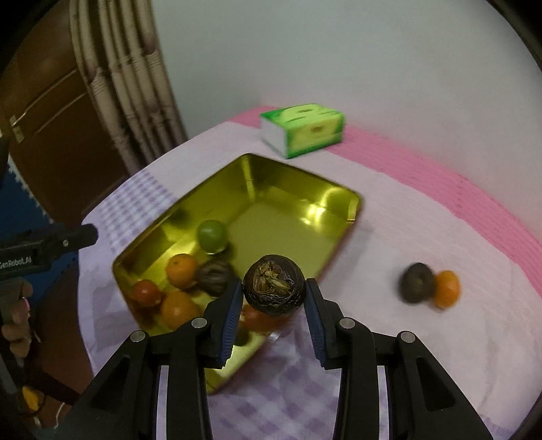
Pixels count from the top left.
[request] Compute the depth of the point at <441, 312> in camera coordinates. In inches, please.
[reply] Depth: 6.1 inches.
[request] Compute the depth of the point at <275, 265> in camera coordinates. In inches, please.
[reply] Depth: 4.5 inches.
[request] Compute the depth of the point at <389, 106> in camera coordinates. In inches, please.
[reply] Depth: 12.9 inches.
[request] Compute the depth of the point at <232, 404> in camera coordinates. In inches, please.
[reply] Depth: 5.2 inches.
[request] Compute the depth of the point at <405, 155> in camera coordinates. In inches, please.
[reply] Depth: 13.1 inches.
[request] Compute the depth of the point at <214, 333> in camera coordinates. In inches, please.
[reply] Depth: 2.8 inches.
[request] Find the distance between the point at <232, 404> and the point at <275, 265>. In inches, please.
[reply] That's roughly 5.5 inches.
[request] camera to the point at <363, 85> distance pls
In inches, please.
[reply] It's 13.1 inches away.
